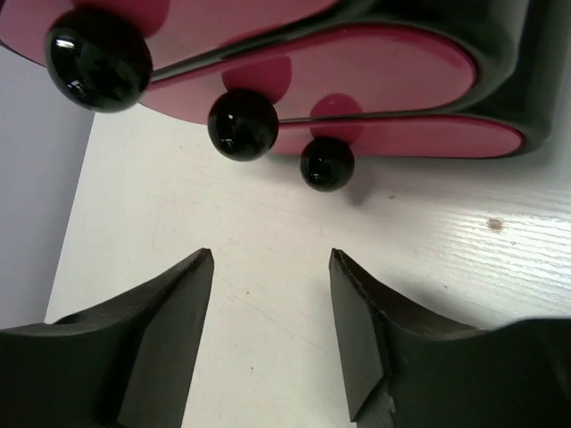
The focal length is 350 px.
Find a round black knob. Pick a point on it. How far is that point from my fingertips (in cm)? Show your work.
Where the fingertips would meet: pixel (270, 258), depth ≈ 14.9 cm
Round black knob: pixel (98, 55), depth ≈ 9.7 cm
Forward = object depth - fingertip depth = 9.7 - 14.9 = -5.2 cm
Right of the fingertips ≈ -4.6 cm
Down from the fingertips ≈ -6.2 cm
Straight-line distance = √(forward² + right² + down²) = √((-5.2)² + (-4.6)² + (-6.2)²) = 9.3 cm
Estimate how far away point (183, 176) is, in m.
0.38
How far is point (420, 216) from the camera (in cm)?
18.5
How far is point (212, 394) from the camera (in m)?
0.28
